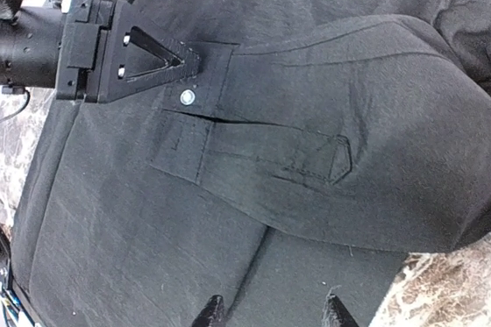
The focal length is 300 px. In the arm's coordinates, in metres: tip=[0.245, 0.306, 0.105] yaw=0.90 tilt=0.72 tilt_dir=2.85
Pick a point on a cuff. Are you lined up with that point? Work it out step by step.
Cuff: pixel (262, 151)
Spot straight below the gripper: (320, 268)
Offset right in the picture ~ -0.038 m
Offset up in the picture ~ 0.077 m
Picture right, in the arm's axes = (cos(yaw), sin(yaw)) = (cos(0.90), sin(0.90)) = (0.622, 0.783)
Picture up, in the arm's axes = (-sin(yaw), cos(yaw)) = (-0.783, 0.622)
Move = offset right * picture right + offset up * picture up = -0.038 * (0.622, 0.783) + 0.077 * (-0.783, 0.622) = (-0.084, 0.018) m
Goal = tip + move = (0.245, 0.306) + (-0.084, 0.018) = (0.161, 0.324) m
Distance to move = sqrt((-0.084)**2 + 0.018**2) = 0.086 m
Lined up (within 0.02 m)? 0.086 >= 0.02, so no
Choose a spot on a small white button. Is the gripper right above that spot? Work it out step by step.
Small white button: pixel (187, 97)
Spot straight below the gripper: (320, 268)
Offset right in the picture ~ -0.104 m
Offset up in the picture ~ 0.128 m
Picture right, in the arm's axes = (cos(yaw), sin(yaw)) = (cos(0.90), sin(0.90)) = (0.622, 0.783)
Picture up, in the arm's axes = (-sin(yaw), cos(yaw)) = (-0.783, 0.622)
Move = offset right * picture right + offset up * picture up = -0.104 * (0.622, 0.783) + 0.128 * (-0.783, 0.622) = (-0.165, -0.002) m
Goal = tip + move = (0.245, 0.306) + (-0.165, -0.002) = (0.080, 0.304) m
Distance to move = sqrt((-0.165)**2 + (-0.002)**2) = 0.165 m
Lined up (within 0.02 m)? 0.165 >= 0.02, so no
